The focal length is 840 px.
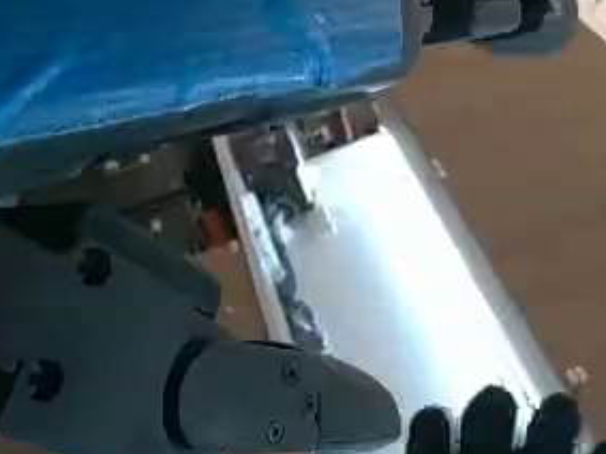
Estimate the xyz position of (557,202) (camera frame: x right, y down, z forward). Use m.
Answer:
(0.830, -0.081, 2.657)

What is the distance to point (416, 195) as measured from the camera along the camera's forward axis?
3.136m

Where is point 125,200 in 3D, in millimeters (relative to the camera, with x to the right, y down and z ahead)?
(-630, -95, 3157)

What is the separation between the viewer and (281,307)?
2.772m

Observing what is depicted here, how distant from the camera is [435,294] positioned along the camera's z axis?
9.088ft

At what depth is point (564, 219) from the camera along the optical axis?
2.593m

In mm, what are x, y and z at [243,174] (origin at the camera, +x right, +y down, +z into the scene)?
(-219, -200, 3296)

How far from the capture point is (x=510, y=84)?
124.44 inches

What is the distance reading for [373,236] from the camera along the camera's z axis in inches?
120.05

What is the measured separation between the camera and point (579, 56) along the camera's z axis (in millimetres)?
3175

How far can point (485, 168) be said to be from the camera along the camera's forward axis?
9.452ft

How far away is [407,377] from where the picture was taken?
8.433 feet
